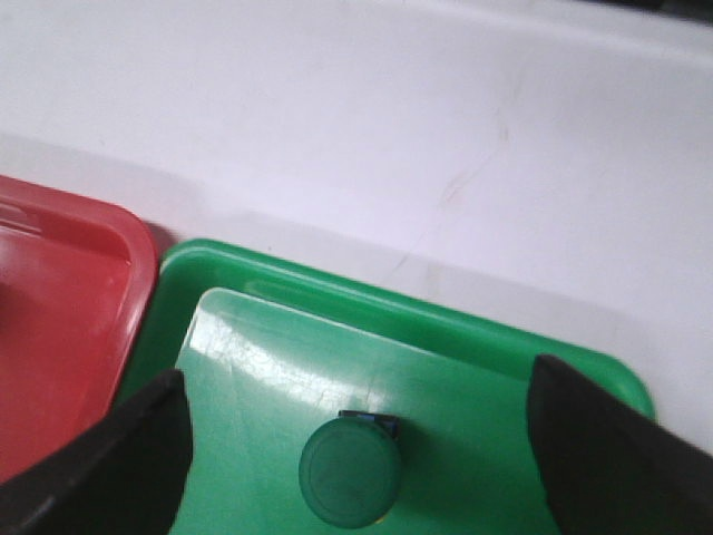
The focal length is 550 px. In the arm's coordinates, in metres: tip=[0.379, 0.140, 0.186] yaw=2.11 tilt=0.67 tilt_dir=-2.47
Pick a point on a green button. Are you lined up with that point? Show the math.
Green button: at (350, 463)
Where the gripper would land if lowered straight down: (400, 416)
Offset right in the image ≈ -0.016 m
Offset up in the image ≈ -0.016 m
Image right, in the arm's axes = (cos(yaw), sin(yaw)) = (cos(2.11), sin(2.11)) = (-0.513, 0.858)
Image up, in the arm's axes = (-sin(yaw), cos(yaw)) = (-0.858, -0.513)
Move = offset right × image right + offset up × image up = -0.016 × (-0.513, 0.858) + (-0.016) × (-0.858, -0.513) = (0.022, -0.006) m
New position = tip + move = (0.379, 0.140) + (0.022, -0.006) = (0.401, 0.134) m
Distance to move = √(0.022² + (-0.006)²) = 0.023 m
Lined up (within 0.02 m)? 0.023 ≥ 0.02, so no
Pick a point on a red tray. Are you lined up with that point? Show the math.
Red tray: at (78, 256)
Where the gripper would land if lowered straight down: (400, 416)
Offset right in the image ≈ -0.178 m
Offset up in the image ≈ 0.090 m
Image right, in the arm's axes = (cos(yaw), sin(yaw)) = (cos(2.11), sin(2.11)) = (-0.513, 0.858)
Image up, in the arm's axes = (-sin(yaw), cos(yaw)) = (-0.858, -0.513)
Move = offset right × image right + offset up × image up = -0.178 × (-0.513, 0.858) + 0.090 × (-0.858, -0.513) = (0.014, -0.199) m
New position = tip + move = (0.379, 0.140) + (0.014, -0.199) = (0.393, -0.059) m
Distance to move = √(0.014² + (-0.199)²) = 0.199 m
Lined up (within 0.02 m)? 0.199 ≥ 0.02, so no
